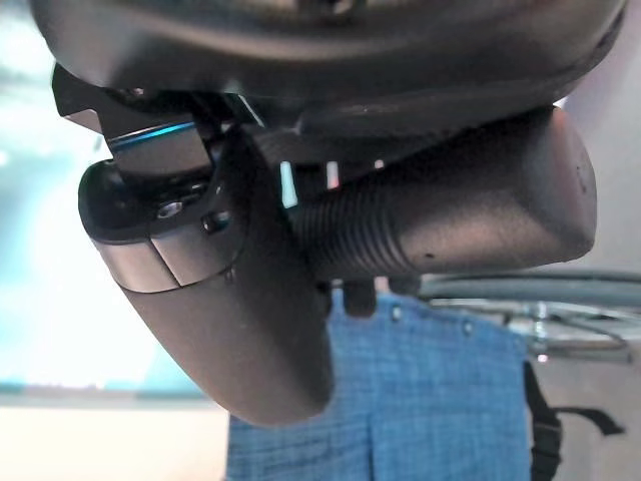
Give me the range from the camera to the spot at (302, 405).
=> Around 7.9 cm
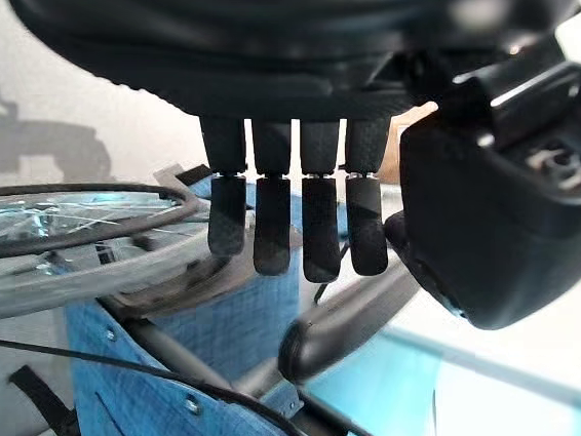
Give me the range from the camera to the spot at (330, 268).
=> Around 13.3 cm
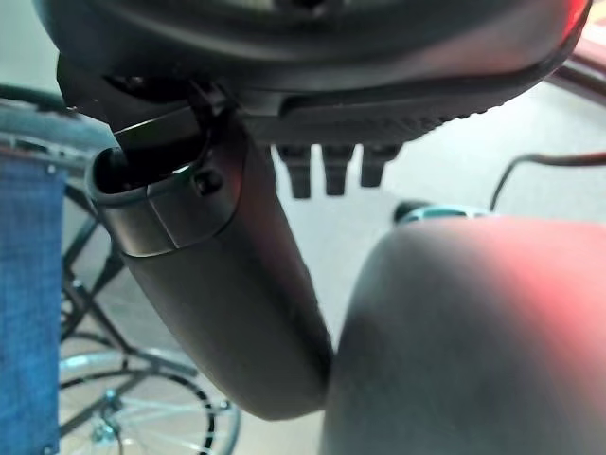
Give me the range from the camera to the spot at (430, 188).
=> Around 55.2 cm
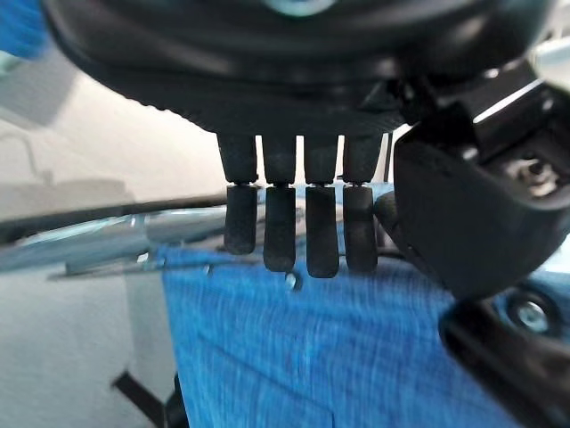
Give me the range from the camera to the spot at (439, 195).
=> Around 6.8 cm
